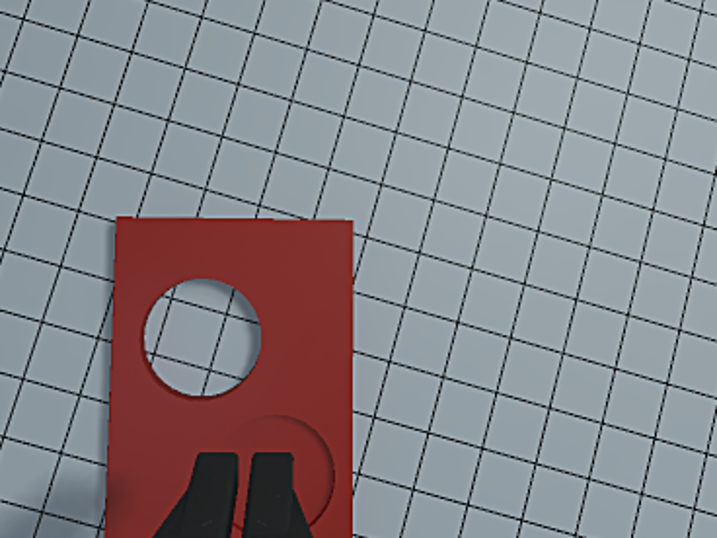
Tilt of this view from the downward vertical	7 deg
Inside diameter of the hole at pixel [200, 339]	4.2 centimetres
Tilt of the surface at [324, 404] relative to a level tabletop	0 deg
